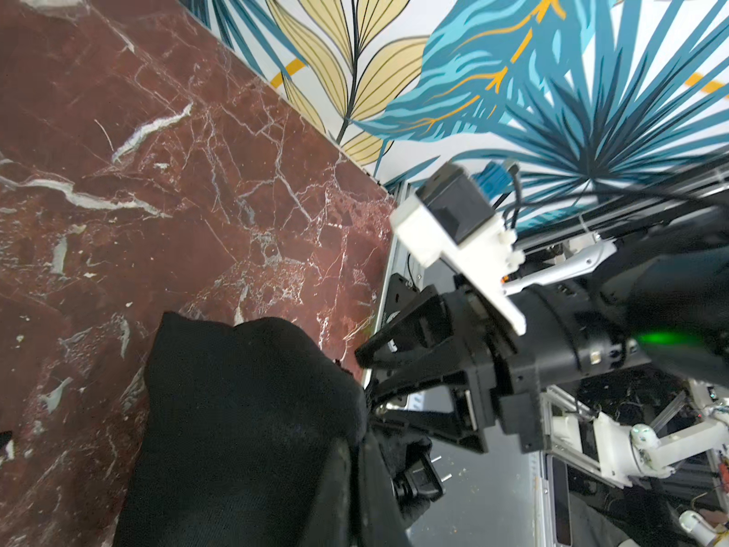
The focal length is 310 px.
Question: Estimate the distance between the camera and pixel <0, 249>. [inches] Tell me briefly.
Answer: The z-distance from the camera to pixel <0, 249> is 9.5 inches.

Question: Compare pixel <575, 141> with pixel <495, 292>: which one is closer to the camera? Use a full sentence.
Answer: Of pixel <495, 292> and pixel <575, 141>, the one nearer the lens is pixel <495, 292>.

Question: How much distance separates the camera from pixel <64, 446>, in inches? Tell me briefly.
Answer: Looking through the camera, pixel <64, 446> is about 9.3 inches away.

Question: What depth does the camera see pixel <409, 79> at, in inches? Tell me briefly.
Answer: The distance from the camera to pixel <409, 79> is 19.4 inches.

Question: From where this photo was taken, how far away is pixel <177, 79>, in inches? Use a full sentence.
Answer: The distance from the camera to pixel <177, 79> comes out to 15.1 inches.

Question: How much distance lies between pixel <575, 141> and pixel <409, 79>, point to point, in inches? Tell me briefly.
Answer: Straight-line distance, pixel <575, 141> to pixel <409, 79>: 11.4 inches.

